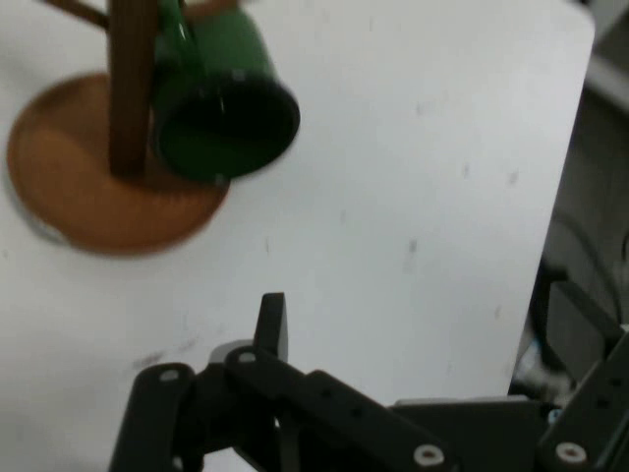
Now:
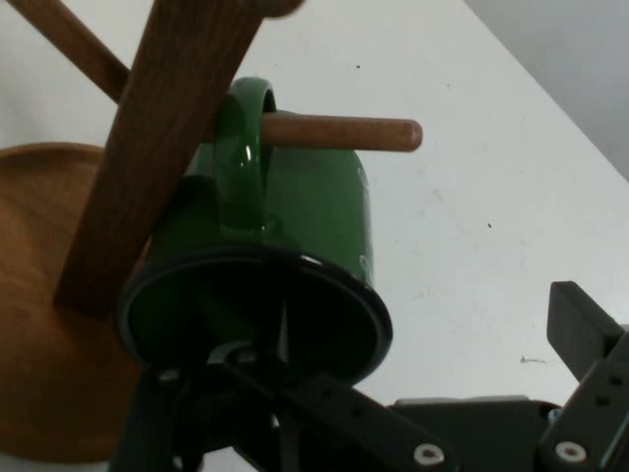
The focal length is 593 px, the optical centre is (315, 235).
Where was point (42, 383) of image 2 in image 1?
[127, 215]
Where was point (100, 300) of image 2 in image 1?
[137, 160]
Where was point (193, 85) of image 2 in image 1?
[146, 12]
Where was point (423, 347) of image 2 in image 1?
[345, 131]
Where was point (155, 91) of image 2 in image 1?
[129, 22]
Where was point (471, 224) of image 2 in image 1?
[357, 38]
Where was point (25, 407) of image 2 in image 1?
[124, 229]
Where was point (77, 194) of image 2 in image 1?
[91, 108]
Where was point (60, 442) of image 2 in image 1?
[152, 240]
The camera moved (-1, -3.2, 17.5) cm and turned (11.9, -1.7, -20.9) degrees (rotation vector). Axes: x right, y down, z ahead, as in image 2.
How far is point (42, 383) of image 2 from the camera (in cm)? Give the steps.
In image 1: (127, 215)
Lens distortion: small
With the camera's turn undone = (127, 215) rotated by (-11.9, 1.7, 20.9) degrees = (143, 273)
Disparity in y = 273 − 383 = -110 px
Pixels from centre = 273 − 235 = 38 px
Depth = (focal length × move down − pixels from centre × move ahead) / disparity = (593 × (-3.2) − 38 × 17.5) / (-110) = (-1897.6 − 665) / (-110) = -2562.6 / (-110) = 23.3 cm
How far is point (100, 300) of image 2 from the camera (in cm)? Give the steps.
In image 1: (137, 160)
Lens distortion: small
With the camera's turn undone = (137, 160) rotated by (-11.9, 1.7, 20.9) degrees = (174, 227)
Disparity in x = 174 − 100 = 74 px
Pixels from centre = 174 − 315 = -141 px
Depth = (focal length × move right − pixels from centre × move ahead) / disparity = (593 × (-1) − (-141) × 17.5) / 74 = (-593 − (-2467.5)) / 74 = 1874.5 / 74 = 25.3 cm
